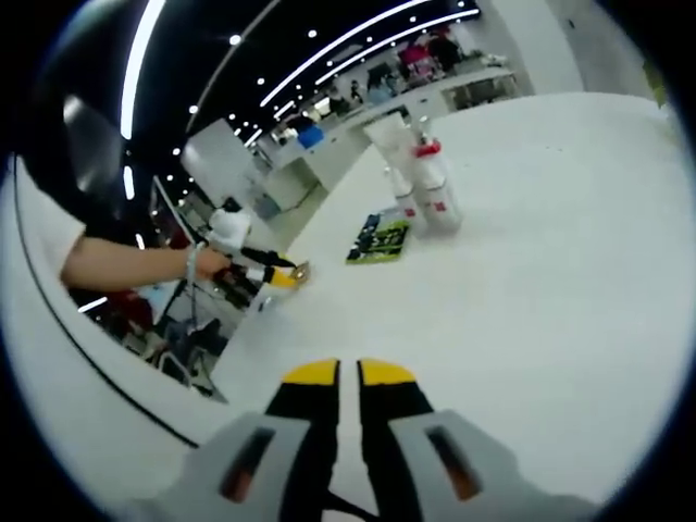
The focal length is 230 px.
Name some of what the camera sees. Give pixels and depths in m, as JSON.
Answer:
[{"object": "green packet", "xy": [380, 237], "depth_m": 0.413}, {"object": "bottles", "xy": [424, 179], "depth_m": 0.281}]

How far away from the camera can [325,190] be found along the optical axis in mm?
3384

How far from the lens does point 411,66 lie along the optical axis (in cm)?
313.1

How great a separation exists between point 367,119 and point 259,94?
3.42 m

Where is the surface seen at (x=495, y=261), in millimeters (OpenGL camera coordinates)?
(180, -4, -240)

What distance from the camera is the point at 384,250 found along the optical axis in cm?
37.6

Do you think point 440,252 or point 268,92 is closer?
point 440,252

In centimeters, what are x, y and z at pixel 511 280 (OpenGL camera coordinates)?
(18.5, -2.5, -21.1)

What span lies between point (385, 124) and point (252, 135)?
5213 mm

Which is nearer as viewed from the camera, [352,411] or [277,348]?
[352,411]

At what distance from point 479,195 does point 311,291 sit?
350 mm

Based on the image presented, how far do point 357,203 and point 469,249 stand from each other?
35.8 centimetres

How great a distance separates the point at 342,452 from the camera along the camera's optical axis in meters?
0.17

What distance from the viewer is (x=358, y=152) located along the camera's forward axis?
8.122 ft

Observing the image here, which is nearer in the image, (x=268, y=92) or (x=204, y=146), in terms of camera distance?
(x=204, y=146)

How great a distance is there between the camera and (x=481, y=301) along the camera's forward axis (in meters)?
0.22

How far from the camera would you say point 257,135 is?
429.8 centimetres

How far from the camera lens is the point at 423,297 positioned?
10.70 inches
